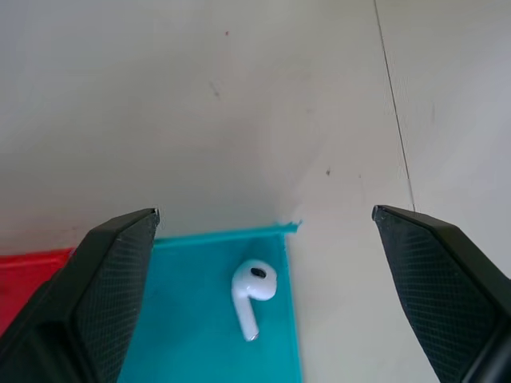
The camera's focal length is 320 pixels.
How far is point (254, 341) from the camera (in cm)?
15.4
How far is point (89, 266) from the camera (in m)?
0.062
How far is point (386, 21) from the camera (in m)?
0.199
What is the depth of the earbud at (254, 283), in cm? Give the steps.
Physical size ≈ 3.1 cm
Edges: (239, 321), (263, 262)
Size in pixels = √((263 - 239)² + (321 - 262)²) = 64 px
Distance = focal length · physical size / size in pixels = 320 · 3.1 / 64 = 15.5 cm
